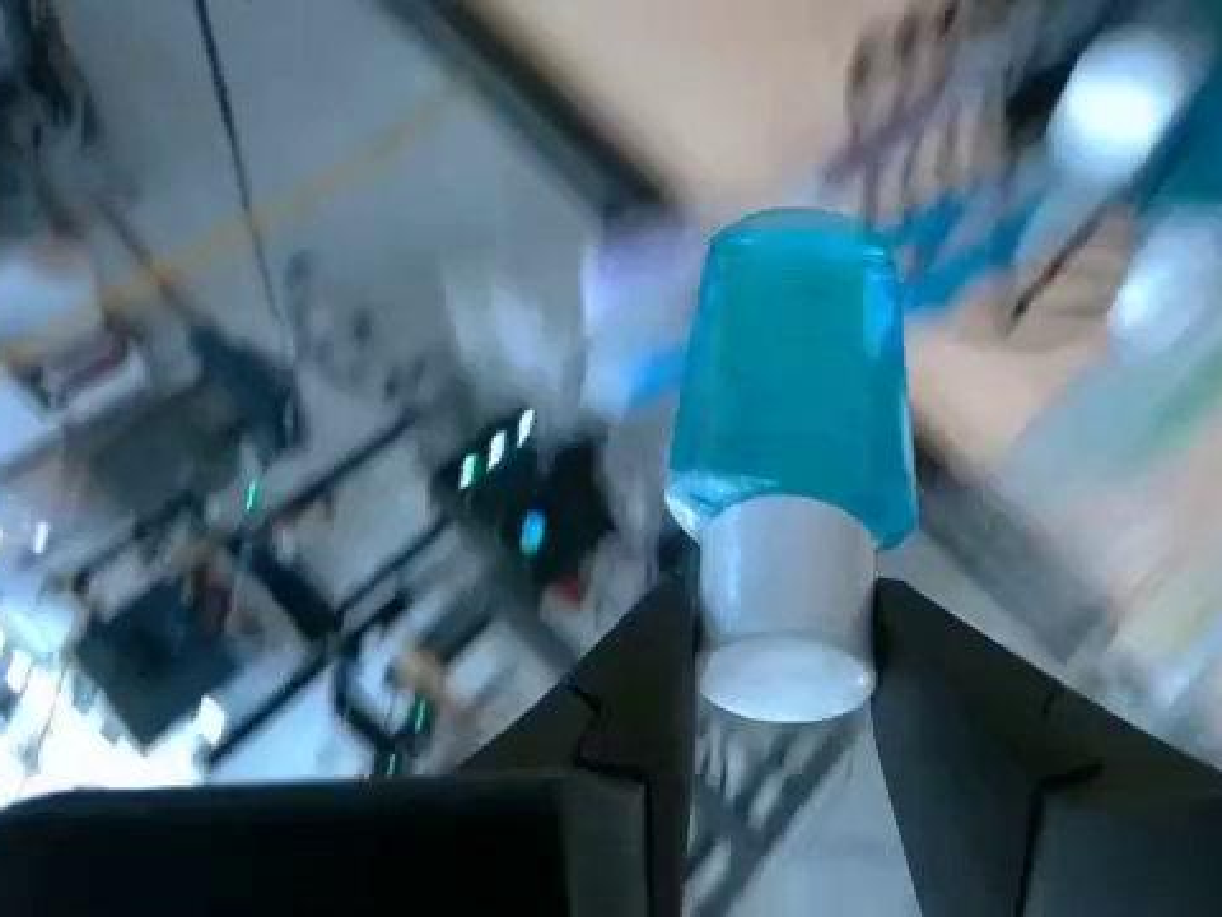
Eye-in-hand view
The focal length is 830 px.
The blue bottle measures 1.3 in across.
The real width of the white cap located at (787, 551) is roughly 0.7 in.
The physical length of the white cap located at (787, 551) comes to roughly 1.1 in.
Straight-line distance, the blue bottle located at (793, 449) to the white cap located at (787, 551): 0.6 in.
